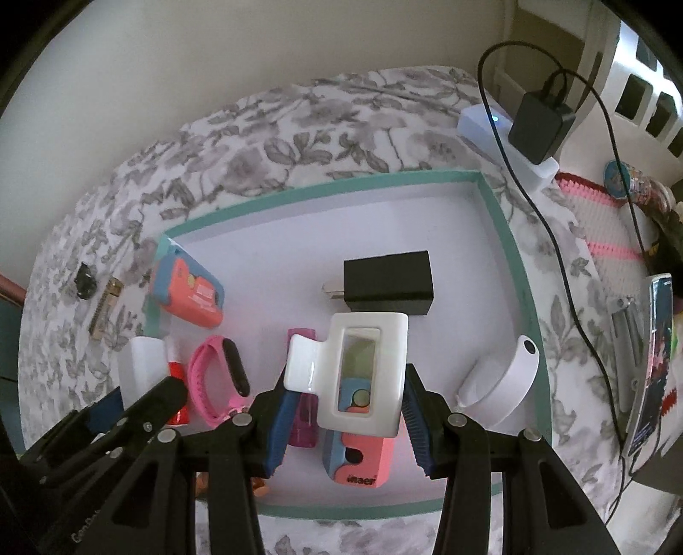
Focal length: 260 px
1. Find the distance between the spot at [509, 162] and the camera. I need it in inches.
Close to 7.1 in.
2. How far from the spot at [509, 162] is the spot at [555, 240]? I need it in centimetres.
About 8.2 cm, straight-line.
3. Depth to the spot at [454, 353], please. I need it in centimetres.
16.6 cm or so.
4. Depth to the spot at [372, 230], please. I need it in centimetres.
Close to 20.1 cm.
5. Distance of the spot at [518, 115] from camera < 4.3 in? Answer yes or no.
No.
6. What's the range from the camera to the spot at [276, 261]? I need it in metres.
Somewhere near 0.204 m.
